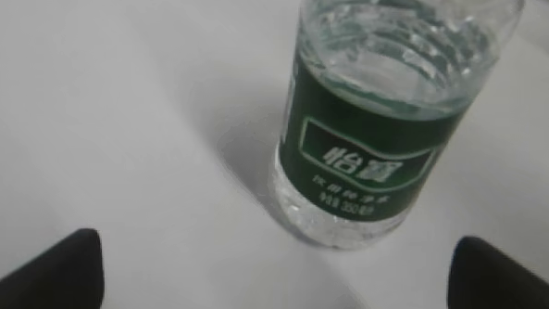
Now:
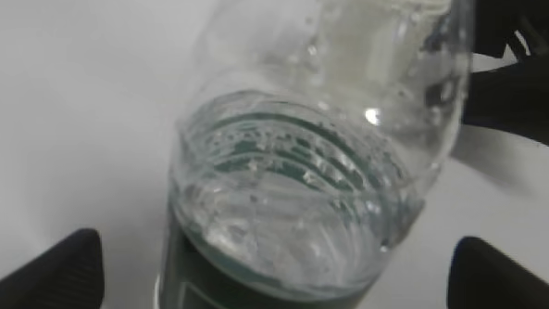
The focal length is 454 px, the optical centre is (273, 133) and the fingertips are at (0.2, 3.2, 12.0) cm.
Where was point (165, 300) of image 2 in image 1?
[286, 149]
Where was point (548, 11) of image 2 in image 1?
out of view
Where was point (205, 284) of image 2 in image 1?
[323, 113]
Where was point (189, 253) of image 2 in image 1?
[311, 88]
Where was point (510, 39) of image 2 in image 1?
out of view
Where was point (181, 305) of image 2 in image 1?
[302, 142]
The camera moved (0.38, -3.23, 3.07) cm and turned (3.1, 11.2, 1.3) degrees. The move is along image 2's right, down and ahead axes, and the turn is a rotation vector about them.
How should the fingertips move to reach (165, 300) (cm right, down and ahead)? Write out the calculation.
Same point in image 1: (286, 149)
Lens distortion: small
Without the rotation = (286, 149) rotated by (-3.1, -11.2, -1.3) degrees = (197, 175)
Parallax in y = 175 - 300 = -125 px
Pixels from centre = 175 - 133 = 42 px
Depth = (focal length × move down - pixels from centre × move ahead) / parallax = (454 × (-3.23) - 42 × 3.07) / (-125) = (-1466.42 - 128.94) / (-125) = -1595.36 / (-125) = 12.8 cm
Right of the camera = (x - centre x) × depth / focal length = (165 - 273) × 12.8 / 454 = -3.0 cm
Down from the camera = (y - centre y) × depth / focal length = (300 - 133) × 12.8 / 454 = 4.7 cm
From the fingertips = (right, down, depth) - fingertips = (-3.0, 4.7, 12.8) - (0.2, 3.2, 12.0) = (-3.2, 1.5, 0.8) cm
Would the fingertips close on that exact spot? maybe
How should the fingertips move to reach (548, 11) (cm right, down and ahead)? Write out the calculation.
Same point in image 1: out of view, so can't triangulate
Estimated depth ≈ 28.9 cm
Right of the camera ≈ 17.3 cm
Down from the camera ≈ -7.6 cm
From the fingertips = (right, down, depth) - fingertips = (17.3, -7.6, 28.9) - (0.2, 3.2, 12.0) = (17.1, -10.8, 16.9) cm
Would the fingertips close on that exact spot? no
